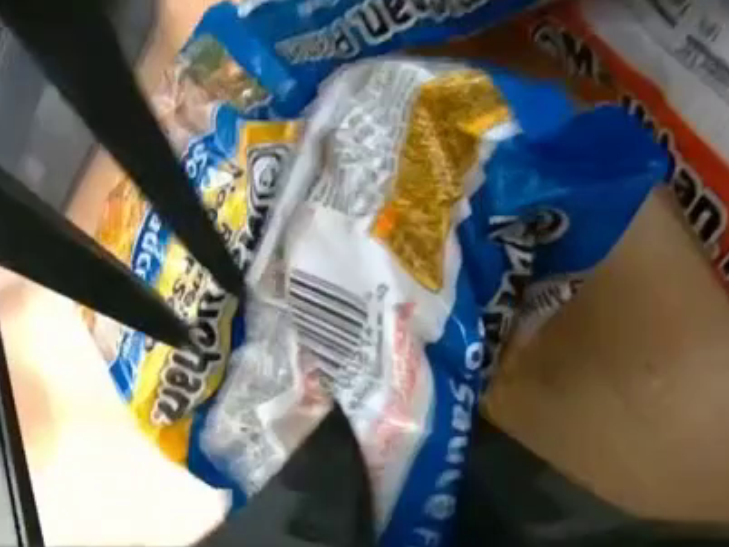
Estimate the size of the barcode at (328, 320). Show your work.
True span ≈ 1.7 cm
Endpoints: (328, 281), (328, 379)
Span in the image = 379 − 281 = 98 px
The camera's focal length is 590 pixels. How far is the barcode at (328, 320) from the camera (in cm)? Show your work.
Distance from the camera = focal length × true span ÷ span in the image = 590 × 1.7 ÷ 98 = 10.2 cm
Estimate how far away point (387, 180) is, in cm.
9.6
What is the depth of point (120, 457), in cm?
26.7
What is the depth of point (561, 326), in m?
0.13
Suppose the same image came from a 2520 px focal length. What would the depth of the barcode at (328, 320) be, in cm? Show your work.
Distance from the camera = focal length × true span ÷ span in the image = 2520 × 1.7 ÷ 98 = 43.7 cm
